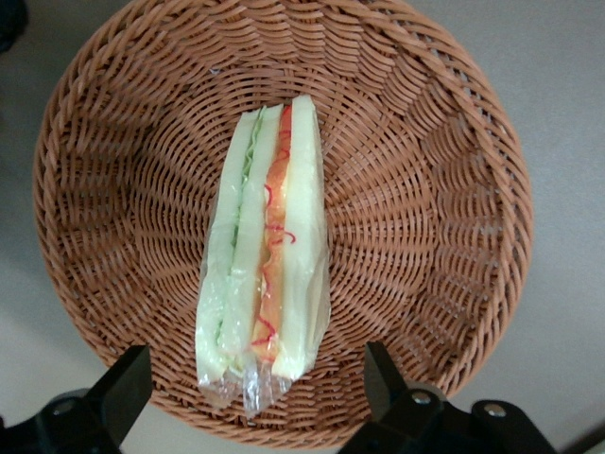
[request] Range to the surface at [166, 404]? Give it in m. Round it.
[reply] Approx. 0.26 metres.
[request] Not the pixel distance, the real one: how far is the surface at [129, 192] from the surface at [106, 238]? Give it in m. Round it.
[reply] Approx. 0.04 metres.
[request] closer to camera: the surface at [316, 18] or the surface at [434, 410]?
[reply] The surface at [434, 410].
